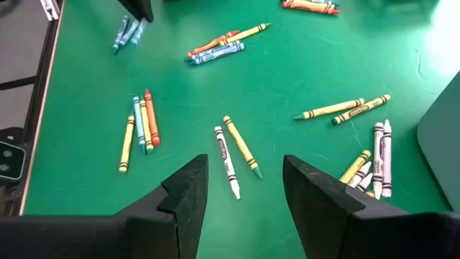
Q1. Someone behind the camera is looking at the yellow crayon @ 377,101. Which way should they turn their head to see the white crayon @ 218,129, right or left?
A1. left

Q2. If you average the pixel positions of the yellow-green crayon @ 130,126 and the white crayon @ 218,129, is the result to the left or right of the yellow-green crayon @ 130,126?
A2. right

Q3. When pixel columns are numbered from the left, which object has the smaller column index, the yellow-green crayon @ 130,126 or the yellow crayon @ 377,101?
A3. the yellow-green crayon

